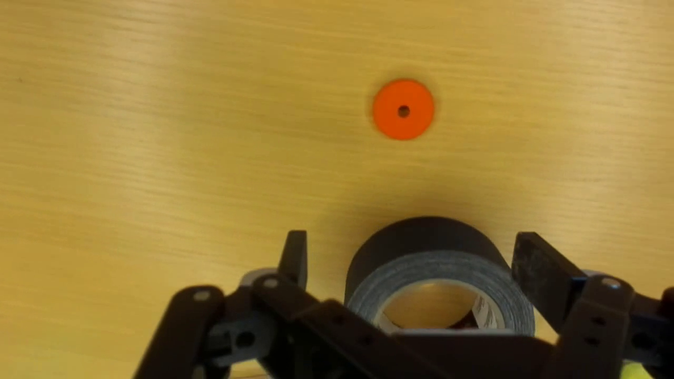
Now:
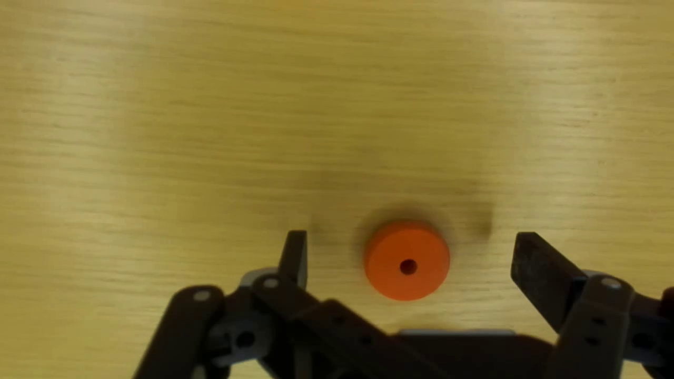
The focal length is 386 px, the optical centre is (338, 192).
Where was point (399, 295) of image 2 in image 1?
[400, 130]
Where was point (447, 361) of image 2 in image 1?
on the gripper
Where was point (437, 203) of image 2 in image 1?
[432, 64]
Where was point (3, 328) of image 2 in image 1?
[131, 138]
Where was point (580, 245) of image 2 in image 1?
[538, 106]
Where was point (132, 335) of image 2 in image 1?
[213, 152]
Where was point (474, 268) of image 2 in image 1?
[457, 119]
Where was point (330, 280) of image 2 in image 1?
[352, 120]
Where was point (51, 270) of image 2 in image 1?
[166, 97]
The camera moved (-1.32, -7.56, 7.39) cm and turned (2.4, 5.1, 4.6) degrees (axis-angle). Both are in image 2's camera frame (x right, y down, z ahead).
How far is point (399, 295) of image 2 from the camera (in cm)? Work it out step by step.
Same point in image 1: (400, 130)
Lens distortion: small
Corrected for the turn = (400, 130) rotated by (-2.4, -5.1, -4.6) degrees = (361, 144)
Parallax in y = 144 - 295 = -151 px
Pixels from centre = 144 - 192 = -48 px
Depth = (focal length * move down - pixels from centre * move ahead) / parallax = (386 * (-7.56) - (-48) * 7.39) / (-151) = (-2918.16 - (-354.72)) / (-151) = -2563.44 / (-151) = 17.0 cm
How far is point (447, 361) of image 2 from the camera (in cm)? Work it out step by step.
Same point in image 1: it moves with the camera, so can't triangulate
Estimated depth: about 8.7 cm
